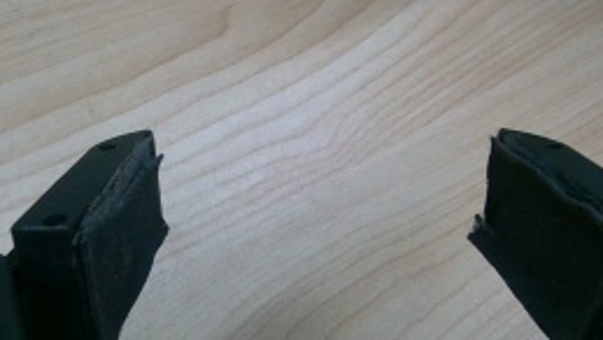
The estimated depth of pixel column 201, row 208 from the camera is 147 millimeters.
Looking through the camera, pixel column 194, row 227 is about 144 millimeters away.
The vector from pixel column 171, row 36 to pixel column 315, row 117 has a length of 63 millimeters.
Measured from the camera, pixel column 77, row 320 is 72 millimeters away.
Looking through the camera, pixel column 315, row 117 is about 172 millimeters away.
The z-distance from the camera to pixel column 562, row 150 is 92 millimeters.
From where the picture was taken, pixel column 585, row 64 is about 207 millimeters away.
Pixel column 171, row 36 lies at roughly 186 millimeters from the camera.
